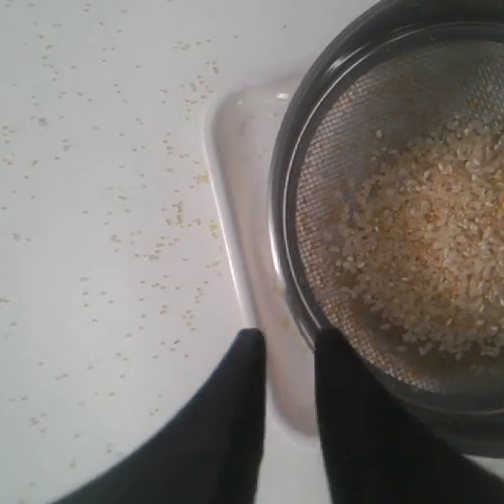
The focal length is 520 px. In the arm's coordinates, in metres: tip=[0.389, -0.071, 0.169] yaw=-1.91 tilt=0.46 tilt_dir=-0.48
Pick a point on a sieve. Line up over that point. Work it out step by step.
Sieve: at (415, 67)
Spot straight below the gripper: (263, 317)
Error right in the image ≈ 0.078 m
Error up in the image ≈ 0.131 m
Image right, in the arm's axes = (cos(yaw), sin(yaw)) = (cos(-1.91), sin(-1.91)) = (-0.333, -0.943)
Image up, in the arm's axes = (-sin(yaw), cos(yaw)) = (0.943, -0.333)
Move = error right × image right + error up × image up = 0.078 × (-0.333, -0.943) + 0.131 × (0.943, -0.333) = (0.098, -0.117) m
Goal = tip + move = (0.389, -0.071) + (0.098, -0.117) = (0.487, -0.188) m
Distance to move = √(0.098² + (-0.117)²) = 0.153 m
Already lined up (within 0.02 m)? 0.153 ≥ 0.02, so no
